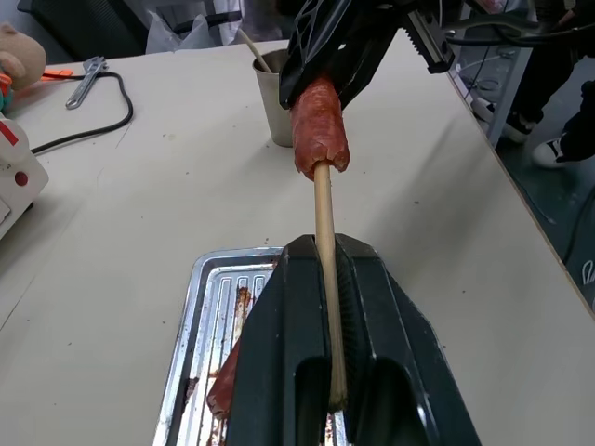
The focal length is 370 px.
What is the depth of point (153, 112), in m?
0.480
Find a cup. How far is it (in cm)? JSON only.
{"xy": [271, 59], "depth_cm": 37.6}
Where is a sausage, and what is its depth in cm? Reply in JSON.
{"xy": [317, 116], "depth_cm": 12.8}
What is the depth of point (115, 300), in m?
0.267
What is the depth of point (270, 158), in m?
0.378
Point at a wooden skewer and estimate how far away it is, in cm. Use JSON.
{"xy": [325, 225], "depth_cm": 9.2}
